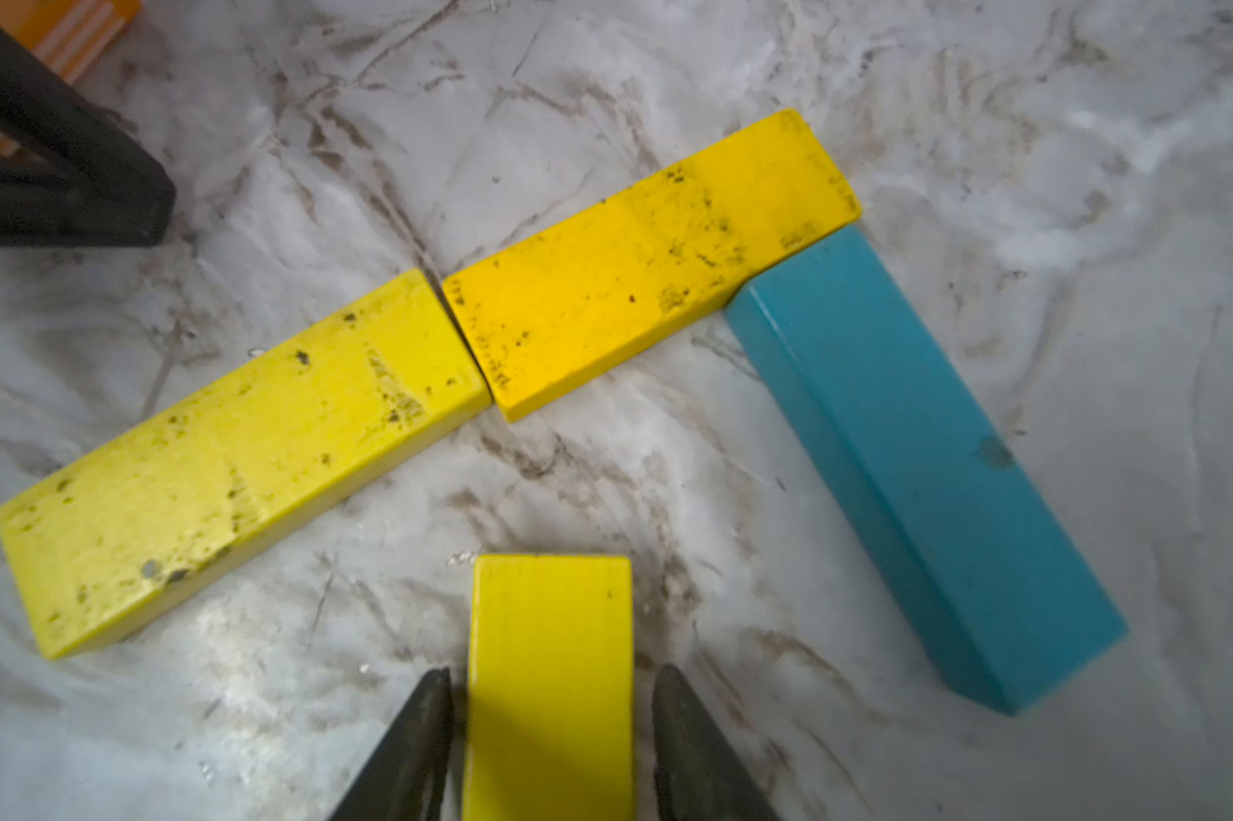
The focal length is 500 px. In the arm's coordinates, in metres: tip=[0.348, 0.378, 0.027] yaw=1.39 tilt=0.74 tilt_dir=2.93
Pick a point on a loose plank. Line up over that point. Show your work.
Loose plank: at (549, 702)
Where the gripper would land: (557, 697)
Gap right in the image ≈ -0.002 m
Gap up in the image ≈ 0.002 m
Image right, in the arm's axes = (cos(yaw), sin(yaw)) = (cos(1.39), sin(1.39)) = (0.180, 0.984)
Image up, in the arm's axes = (-sin(yaw), cos(yaw)) = (-0.984, 0.180)
Move = gap right * image right + gap up * image up = -0.002 * (0.180, 0.984) + 0.002 * (-0.984, 0.180) = (-0.002, -0.002) m
Goal = tip + move = (0.348, 0.378) + (-0.002, -0.002) = (0.346, 0.376) m
Distance to move = sqrt((-0.002)^2 + (-0.002)^2) = 0.003 m
Lined up to begin with (within 0.02 m)? 0.003 < 0.02, so yes
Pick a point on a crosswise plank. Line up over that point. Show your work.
Crosswise plank: at (923, 463)
Where the gripper would land: (557, 697)
Gap right in the image ≈ 0.071 m
Gap up in the image ≈ 0.040 m
Image right, in the arm's axes = (cos(yaw), sin(yaw)) = (cos(1.39), sin(1.39)) = (0.180, 0.984)
Image up, in the arm's axes = (-sin(yaw), cos(yaw)) = (-0.984, 0.180)
Move = gap right * image right + gap up * image up = 0.071 * (0.180, 0.984) + 0.040 * (-0.984, 0.180) = (-0.027, 0.077) m
Goal = tip + move = (0.348, 0.378) + (-0.027, 0.077) = (0.321, 0.455) m
Distance to move = sqrt((-0.027)^2 + 0.077^2) = 0.082 m
Lined up to begin with (within 0.02 m)? 0.082 >= 0.02, so no
